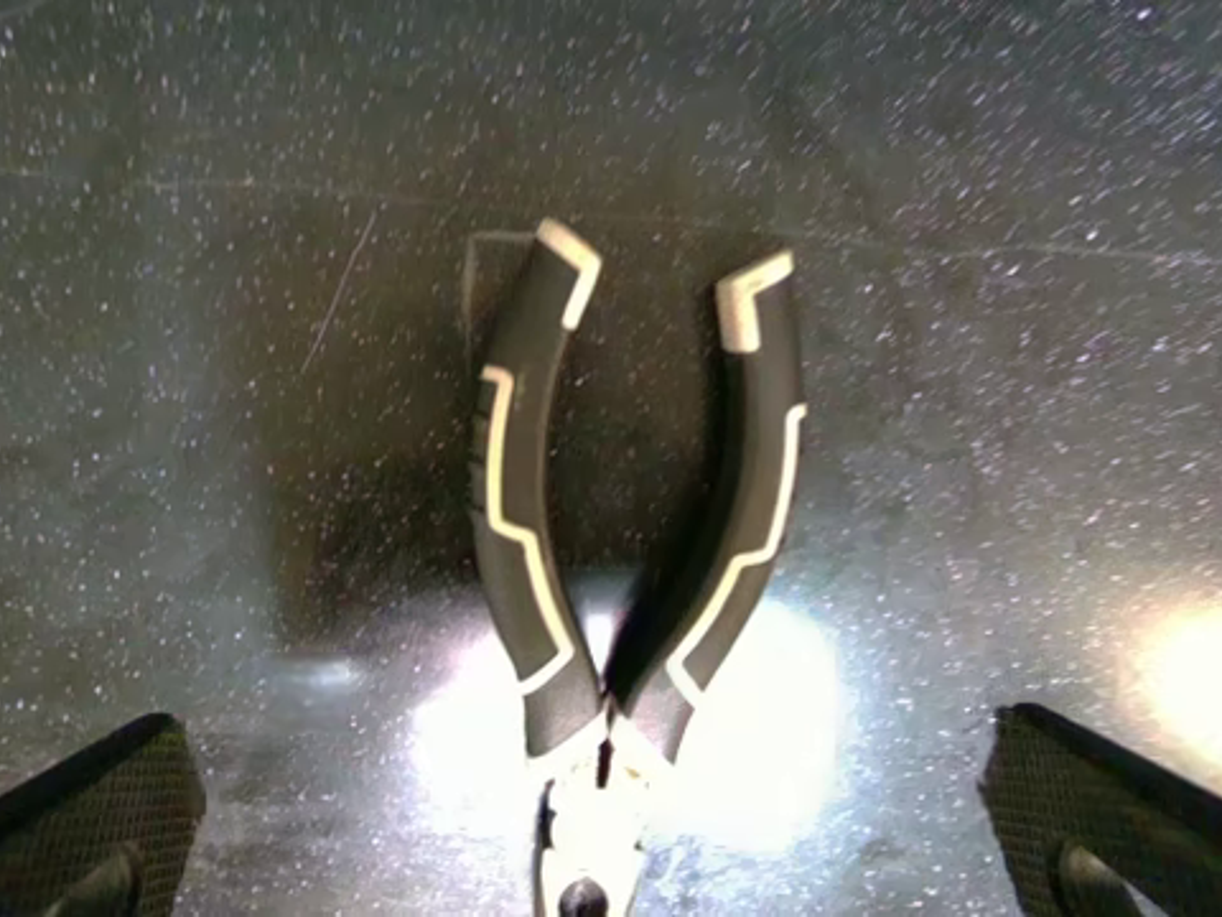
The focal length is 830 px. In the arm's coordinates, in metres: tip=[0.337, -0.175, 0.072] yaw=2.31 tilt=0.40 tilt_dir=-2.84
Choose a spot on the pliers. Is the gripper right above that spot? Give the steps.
Pliers: pixel (604, 724)
Where the gripper would land: (545, 644)
Gap right in the image ~ 0.011 m
Gap up in the image ~ -0.016 m
Image right, in the arm's axes = (cos(yaw), sin(yaw)) = (cos(2.31), sin(2.31)) = (-0.674, 0.739)
Image up, in the arm's axes = (-sin(yaw), cos(yaw)) = (-0.739, -0.674)
Move = gap right * image right + gap up * image up = 0.011 * (-0.674, 0.739) + (-0.016) * (-0.739, -0.674) = (0.004, 0.019) m
Target = tip + move = (0.337, -0.175) + (0.004, 0.019) = (0.341, -0.156) m
Length of the move = sqrt(0.004**2 + 0.019**2) = 0.019 m
Lined up (within 0.02 m)? 0.019 < 0.02, so yes
